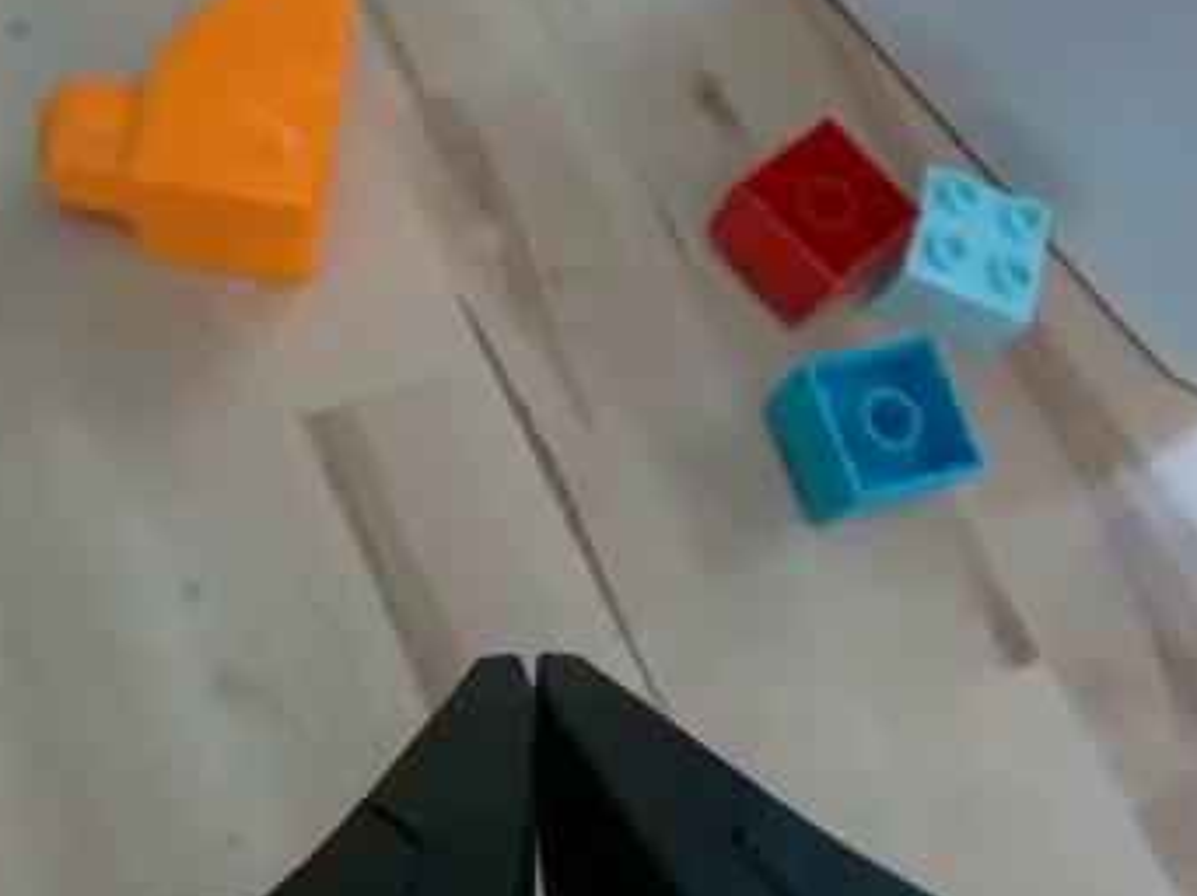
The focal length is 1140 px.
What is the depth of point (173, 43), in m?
0.230
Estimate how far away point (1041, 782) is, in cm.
24.3
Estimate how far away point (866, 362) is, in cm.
24.2
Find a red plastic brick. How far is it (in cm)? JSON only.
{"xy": [820, 215], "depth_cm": 26.0}
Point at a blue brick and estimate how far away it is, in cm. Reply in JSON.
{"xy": [866, 414], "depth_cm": 23.7}
